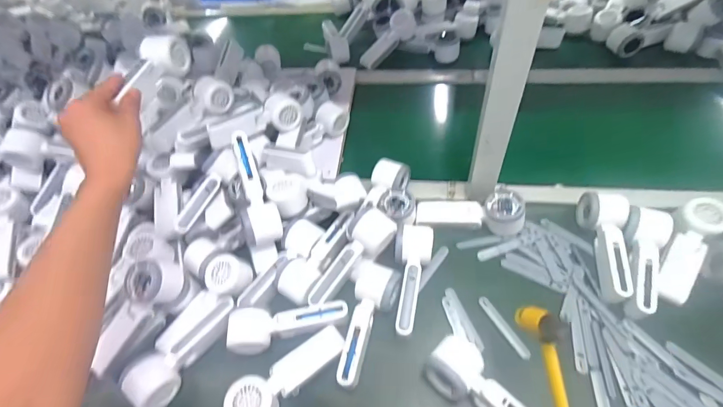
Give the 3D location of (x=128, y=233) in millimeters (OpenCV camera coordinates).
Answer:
(-369, 47, 582)

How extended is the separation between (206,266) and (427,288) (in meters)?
0.335

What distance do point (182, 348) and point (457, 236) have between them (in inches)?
17.07

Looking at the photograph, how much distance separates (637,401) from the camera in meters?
0.450

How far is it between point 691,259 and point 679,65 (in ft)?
1.954

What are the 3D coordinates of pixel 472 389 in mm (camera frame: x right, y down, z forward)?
(130, 219, 438)

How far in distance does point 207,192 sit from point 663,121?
4.259 ft

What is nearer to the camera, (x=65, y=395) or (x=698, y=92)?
(x=65, y=395)

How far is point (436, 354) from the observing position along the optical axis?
461 millimetres

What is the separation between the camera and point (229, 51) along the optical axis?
801 mm

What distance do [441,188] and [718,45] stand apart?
0.705 m

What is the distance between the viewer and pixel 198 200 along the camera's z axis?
56.8cm

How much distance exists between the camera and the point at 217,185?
23.52 inches

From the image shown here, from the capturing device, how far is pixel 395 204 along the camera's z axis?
0.598 m

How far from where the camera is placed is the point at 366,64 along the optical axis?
897mm

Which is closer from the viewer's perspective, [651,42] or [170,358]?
[170,358]

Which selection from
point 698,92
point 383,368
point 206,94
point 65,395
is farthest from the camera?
point 698,92

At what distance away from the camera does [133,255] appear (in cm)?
52.9

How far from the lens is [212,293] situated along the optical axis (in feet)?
1.769

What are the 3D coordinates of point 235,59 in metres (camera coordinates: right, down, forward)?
(-0.275, -0.313, 0.805)

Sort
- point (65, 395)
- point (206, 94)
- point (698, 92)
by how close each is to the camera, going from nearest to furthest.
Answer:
point (65, 395) < point (206, 94) < point (698, 92)

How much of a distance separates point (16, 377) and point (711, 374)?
0.721 meters

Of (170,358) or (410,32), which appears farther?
(410,32)
